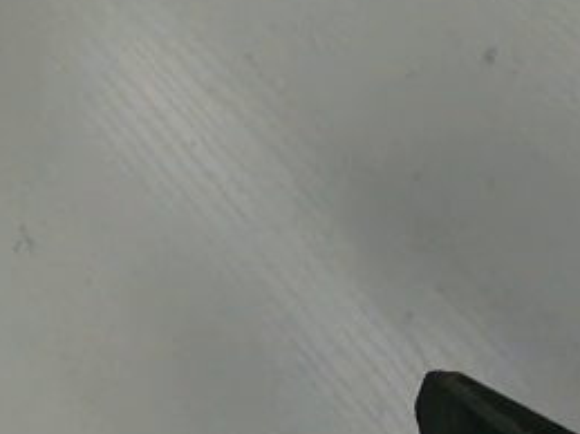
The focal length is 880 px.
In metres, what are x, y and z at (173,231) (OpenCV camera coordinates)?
(-0.039, 0.005, 0.293)

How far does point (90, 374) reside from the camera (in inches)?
12.04

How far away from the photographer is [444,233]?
0.874ft

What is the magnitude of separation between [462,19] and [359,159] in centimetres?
4.9

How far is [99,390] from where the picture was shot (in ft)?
1.00

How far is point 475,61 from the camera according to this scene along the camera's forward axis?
261 millimetres

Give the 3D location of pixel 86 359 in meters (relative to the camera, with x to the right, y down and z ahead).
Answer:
(-0.073, 0.051, 0.306)

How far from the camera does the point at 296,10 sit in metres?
0.28

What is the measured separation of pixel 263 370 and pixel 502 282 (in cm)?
7.9

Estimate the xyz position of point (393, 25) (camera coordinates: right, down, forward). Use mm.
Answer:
(29, -56, 268)

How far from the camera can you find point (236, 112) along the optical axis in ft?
0.93

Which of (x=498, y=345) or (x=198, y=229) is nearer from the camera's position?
(x=498, y=345)

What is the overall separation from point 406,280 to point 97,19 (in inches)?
5.31

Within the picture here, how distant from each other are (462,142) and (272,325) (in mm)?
81

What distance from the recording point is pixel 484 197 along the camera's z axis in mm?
263

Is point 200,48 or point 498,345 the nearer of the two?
point 498,345

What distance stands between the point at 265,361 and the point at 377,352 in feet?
0.12

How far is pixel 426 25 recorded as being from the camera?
0.869 ft

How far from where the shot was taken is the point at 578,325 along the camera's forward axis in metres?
0.26

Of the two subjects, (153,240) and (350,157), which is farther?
(153,240)

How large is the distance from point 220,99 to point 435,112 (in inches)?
2.66
